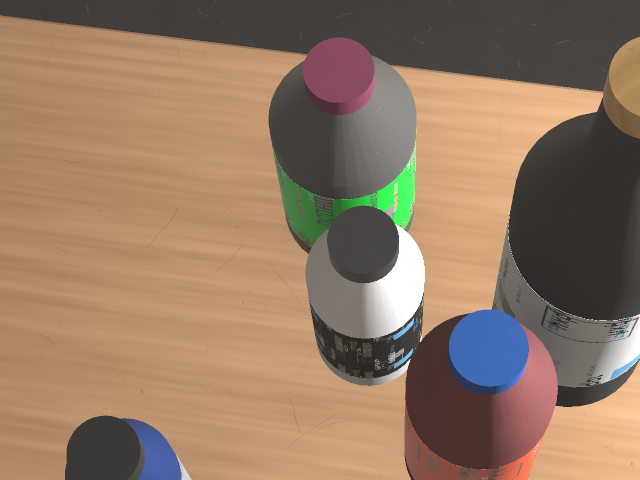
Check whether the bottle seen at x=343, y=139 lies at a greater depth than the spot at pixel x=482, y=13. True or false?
False.
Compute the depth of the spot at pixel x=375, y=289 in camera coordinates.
It's 70.0 centimetres away.
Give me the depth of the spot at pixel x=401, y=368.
The spot at pixel x=401, y=368 sits about 80.3 centimetres away.
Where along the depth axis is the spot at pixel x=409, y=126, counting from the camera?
Close to 72.9 centimetres.
